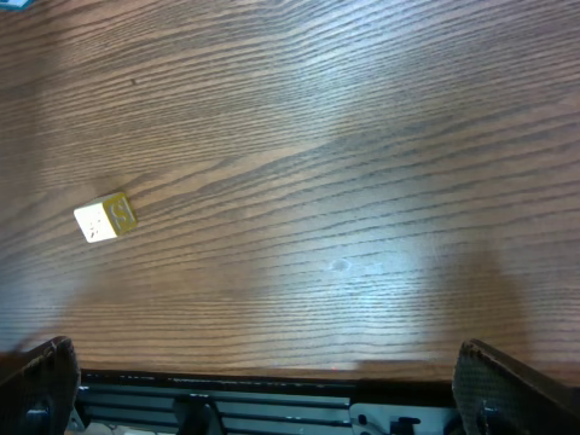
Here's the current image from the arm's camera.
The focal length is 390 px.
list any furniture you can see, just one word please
table
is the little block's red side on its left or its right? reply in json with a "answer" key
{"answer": "it has no red side, the block looks white on the left and mustard yellow on the right"}
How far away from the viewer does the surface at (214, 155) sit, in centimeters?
28.5
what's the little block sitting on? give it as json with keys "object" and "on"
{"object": "little block", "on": "brown wooden table"}
